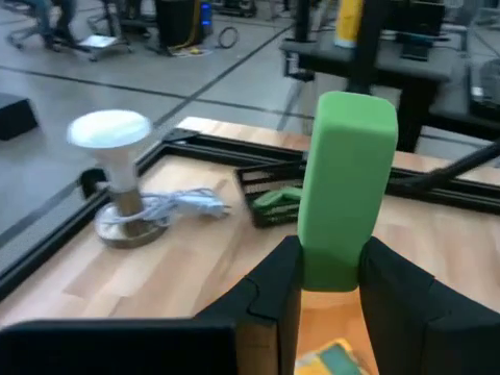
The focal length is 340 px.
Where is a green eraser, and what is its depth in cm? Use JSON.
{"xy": [353, 140], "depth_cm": 8.7}
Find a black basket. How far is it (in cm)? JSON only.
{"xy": [264, 178], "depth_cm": 59.7}
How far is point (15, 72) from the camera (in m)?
3.23
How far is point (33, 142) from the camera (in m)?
2.30
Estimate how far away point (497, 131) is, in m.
0.80
